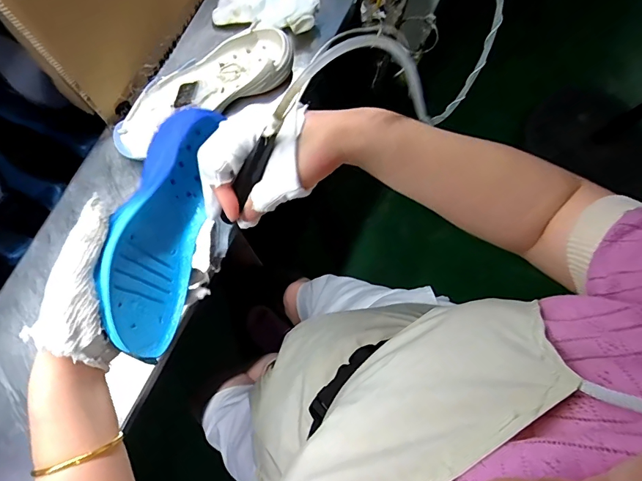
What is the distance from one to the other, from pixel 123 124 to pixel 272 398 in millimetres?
435

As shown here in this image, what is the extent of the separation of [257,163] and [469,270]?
1011 mm

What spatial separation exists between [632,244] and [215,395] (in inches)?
25.89

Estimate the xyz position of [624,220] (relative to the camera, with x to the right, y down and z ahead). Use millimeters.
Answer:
(197, -13, 287)

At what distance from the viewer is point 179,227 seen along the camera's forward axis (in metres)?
0.38

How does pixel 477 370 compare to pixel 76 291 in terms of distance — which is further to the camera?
pixel 76 291

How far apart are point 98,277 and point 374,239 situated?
1058 millimetres

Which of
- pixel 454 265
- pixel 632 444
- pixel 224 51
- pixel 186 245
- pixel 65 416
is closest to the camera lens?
pixel 632 444

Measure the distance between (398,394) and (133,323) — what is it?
0.699 feet

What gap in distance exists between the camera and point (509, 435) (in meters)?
0.22

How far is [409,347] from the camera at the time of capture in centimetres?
30.2

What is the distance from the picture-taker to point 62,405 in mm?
279

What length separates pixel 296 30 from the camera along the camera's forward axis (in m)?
0.64

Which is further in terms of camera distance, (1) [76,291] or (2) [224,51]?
(2) [224,51]

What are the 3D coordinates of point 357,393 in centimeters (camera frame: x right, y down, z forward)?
(2.5, 11.1, 29.9)

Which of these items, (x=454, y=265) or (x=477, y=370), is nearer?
(x=477, y=370)

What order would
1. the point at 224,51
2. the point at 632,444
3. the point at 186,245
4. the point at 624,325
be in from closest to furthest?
the point at 632,444, the point at 624,325, the point at 186,245, the point at 224,51

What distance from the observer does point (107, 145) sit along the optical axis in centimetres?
59.0

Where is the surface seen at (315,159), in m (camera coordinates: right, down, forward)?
(-0.005, -0.056, 0.290)

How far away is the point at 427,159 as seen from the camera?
0.33m

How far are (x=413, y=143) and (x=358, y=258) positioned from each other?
41.77 inches

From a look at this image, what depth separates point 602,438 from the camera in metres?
0.19

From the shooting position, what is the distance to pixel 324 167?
0.30 meters
